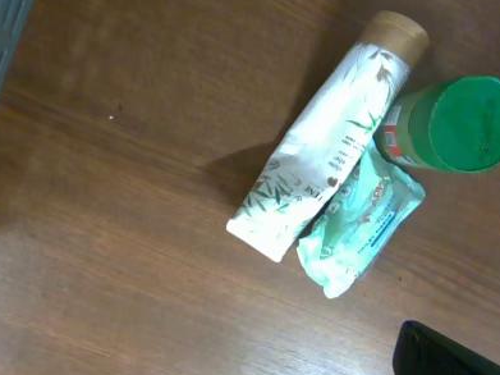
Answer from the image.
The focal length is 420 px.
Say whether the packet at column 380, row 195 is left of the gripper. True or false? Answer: False.
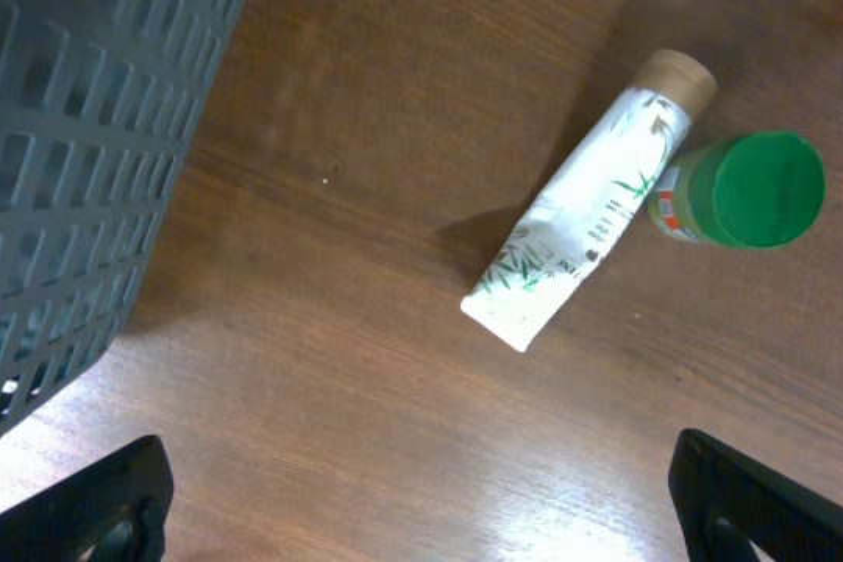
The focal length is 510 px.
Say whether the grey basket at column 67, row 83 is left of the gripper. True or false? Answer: True.
